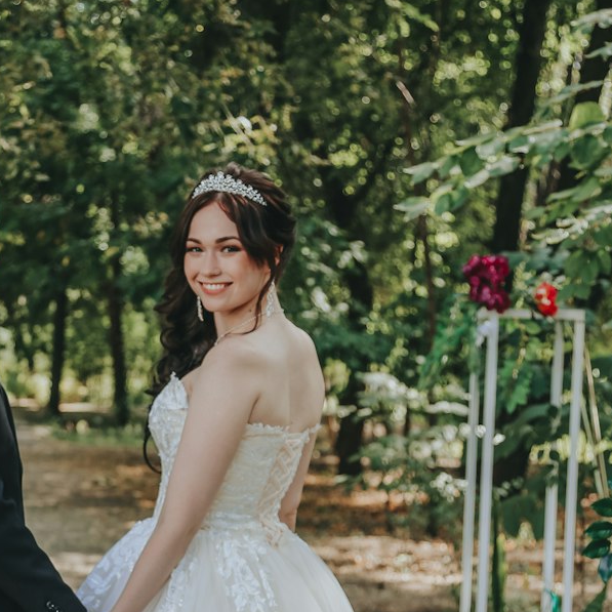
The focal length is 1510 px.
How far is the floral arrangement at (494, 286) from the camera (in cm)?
602.7
